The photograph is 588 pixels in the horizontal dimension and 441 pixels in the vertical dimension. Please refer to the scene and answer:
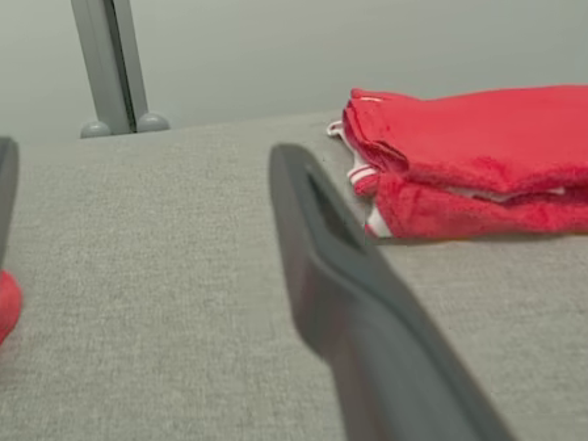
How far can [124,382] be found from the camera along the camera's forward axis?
25.7 cm

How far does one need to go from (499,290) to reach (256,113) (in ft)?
1.61

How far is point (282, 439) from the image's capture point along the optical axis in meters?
0.24

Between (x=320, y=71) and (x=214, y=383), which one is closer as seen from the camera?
(x=214, y=383)

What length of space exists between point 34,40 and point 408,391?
27.35 inches

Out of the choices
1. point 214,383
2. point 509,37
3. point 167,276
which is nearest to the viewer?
point 214,383

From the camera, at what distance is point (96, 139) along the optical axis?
451mm

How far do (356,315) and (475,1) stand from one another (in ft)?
2.27

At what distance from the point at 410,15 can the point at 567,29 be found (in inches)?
6.57

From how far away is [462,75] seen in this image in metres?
0.75

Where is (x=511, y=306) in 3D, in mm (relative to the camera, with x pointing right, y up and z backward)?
(86, -33, -294)

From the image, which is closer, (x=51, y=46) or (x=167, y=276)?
(x=167, y=276)

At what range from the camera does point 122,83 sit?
72.6 centimetres

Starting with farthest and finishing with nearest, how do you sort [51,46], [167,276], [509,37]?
[509,37], [51,46], [167,276]

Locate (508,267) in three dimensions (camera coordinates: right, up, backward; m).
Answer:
(0.092, -0.019, -0.314)

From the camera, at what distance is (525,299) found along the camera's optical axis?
0.978 ft

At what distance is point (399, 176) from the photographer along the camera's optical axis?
0.32 m

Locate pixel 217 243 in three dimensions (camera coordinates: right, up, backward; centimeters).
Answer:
(-3.9, -1.1, -32.8)

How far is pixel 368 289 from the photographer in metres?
0.08

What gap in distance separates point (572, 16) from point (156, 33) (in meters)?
0.44

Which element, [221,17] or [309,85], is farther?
[309,85]

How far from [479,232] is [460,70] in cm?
46.4

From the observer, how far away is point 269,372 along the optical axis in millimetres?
263
